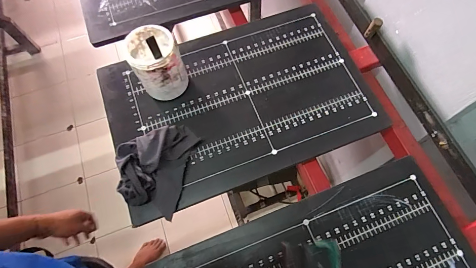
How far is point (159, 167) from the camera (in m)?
0.56
